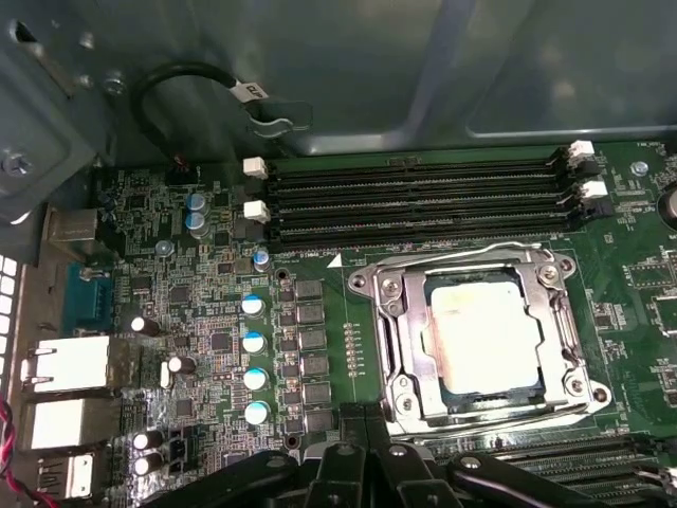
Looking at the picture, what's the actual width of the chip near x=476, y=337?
The chip near x=476, y=337: about 0.045m.
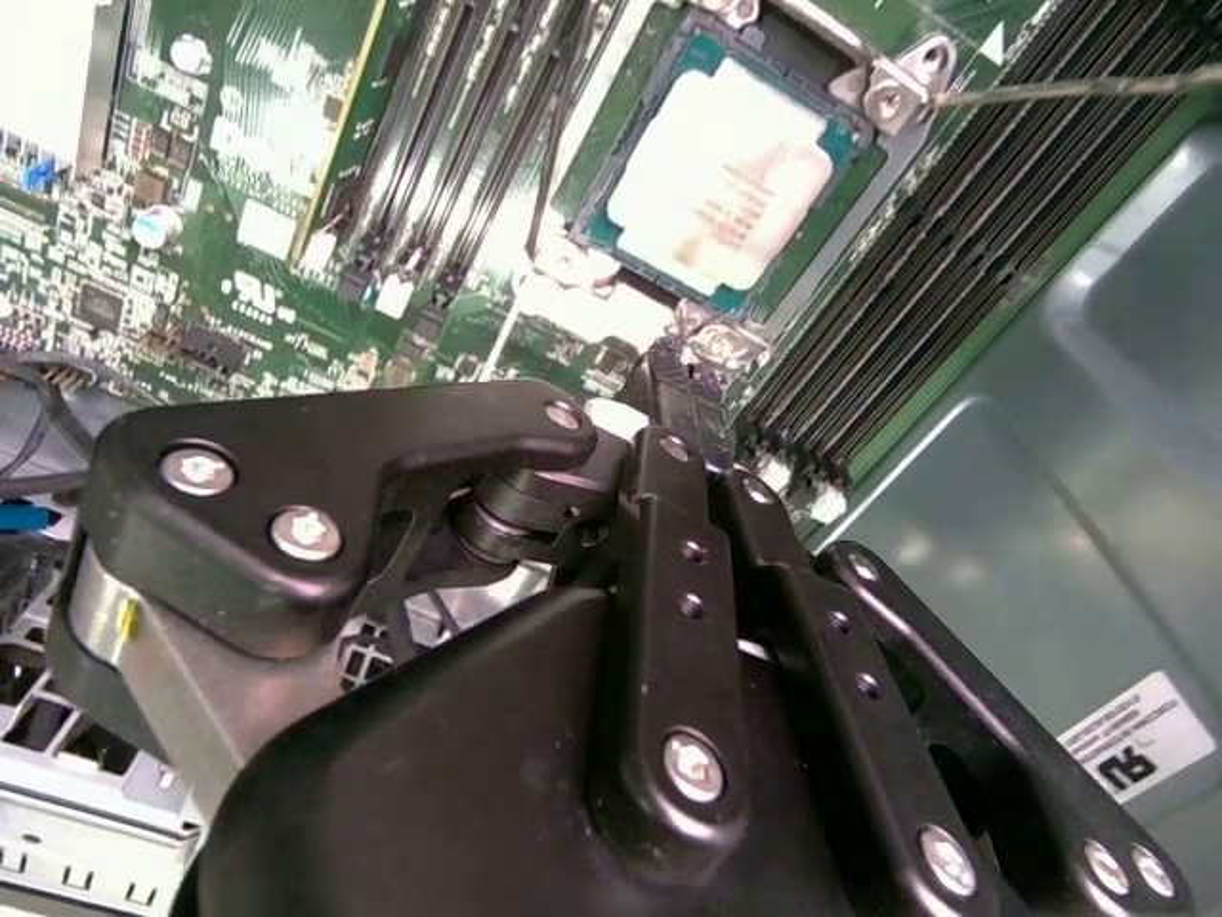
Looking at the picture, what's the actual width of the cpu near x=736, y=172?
The cpu near x=736, y=172: about 0.044m.
